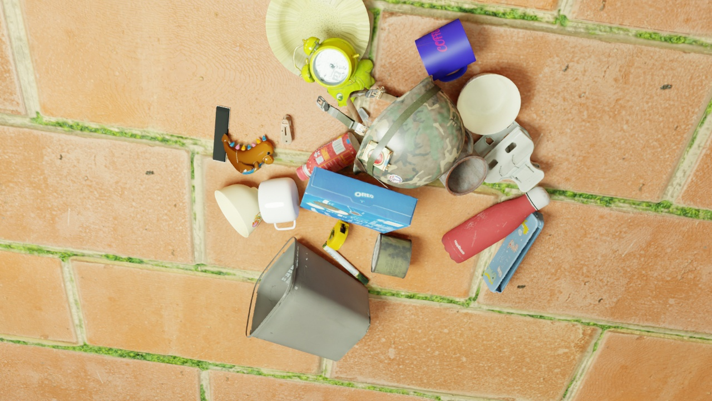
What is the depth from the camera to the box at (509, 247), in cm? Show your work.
Opposite edges: (538, 211), (488, 288)
Real span parallel to the image plane ~ 20.1 cm
Span in pixels = sqrt((538 - 488)**2 + (288 - 211)**2) = 92 px
Focal length ~ 510 px
Distance = focal length * real span / span in pixels = 510 * 20.1 / 92 = 111.4 cm
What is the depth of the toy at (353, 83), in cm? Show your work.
Opposite edges: (332, 96), (372, 62)
Real span parallel to the image plane ~ 10.0 cm
Span in pixels = sqrt((372 - 332)**2 + (96 - 62)**2) = 52 px
Distance = focal length * real span / span in pixels = 510 * 10.0 / 52 = 98.1 cm
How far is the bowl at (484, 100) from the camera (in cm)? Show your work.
Opposite edges: (456, 104), (520, 104)
Real span parallel to the image plane ~ 12.1 cm
Span in pixels = 520 - 456 = 64 px
Distance = focal length * real span / span in pixels = 510 * 12.1 / 64 = 96.4 cm
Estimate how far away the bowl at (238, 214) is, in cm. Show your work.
Opposite edges: (243, 184), (243, 237)
Real span parallel to the image plane ~ 11.2 cm
Span in pixels = 237 - 184 = 53 px
Distance = focal length * real span / span in pixels = 510 * 11.2 / 53 = 107.8 cm
